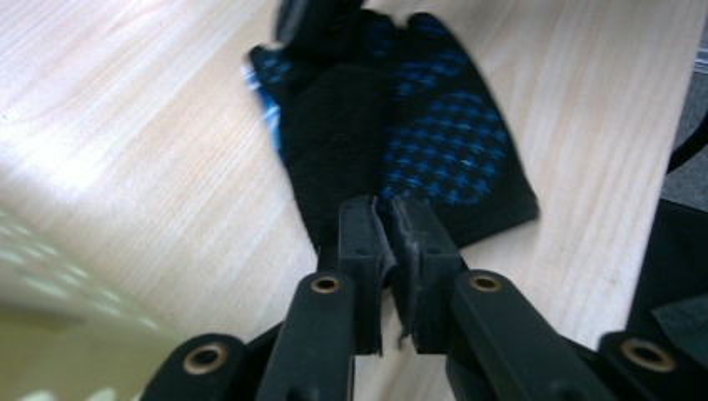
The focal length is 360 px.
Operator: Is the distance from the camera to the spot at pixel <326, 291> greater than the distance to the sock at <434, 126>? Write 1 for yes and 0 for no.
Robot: 0
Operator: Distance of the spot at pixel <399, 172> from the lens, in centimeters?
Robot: ~11.2 centimeters.
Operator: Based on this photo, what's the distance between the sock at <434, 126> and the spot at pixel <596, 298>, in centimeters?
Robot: ~7.4 centimeters.
